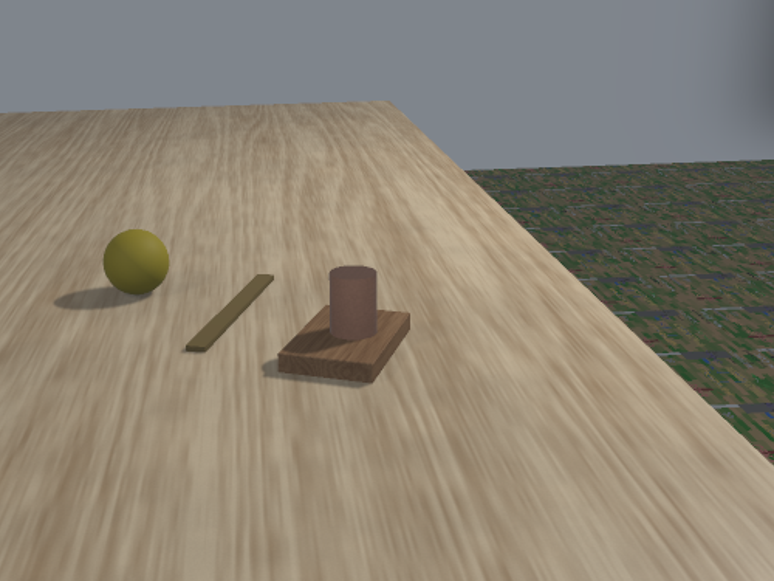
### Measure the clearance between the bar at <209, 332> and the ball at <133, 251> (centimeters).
4.6

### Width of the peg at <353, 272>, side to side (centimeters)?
2.4

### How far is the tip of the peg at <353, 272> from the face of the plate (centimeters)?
3.2

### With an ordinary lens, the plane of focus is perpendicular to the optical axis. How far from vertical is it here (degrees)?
18

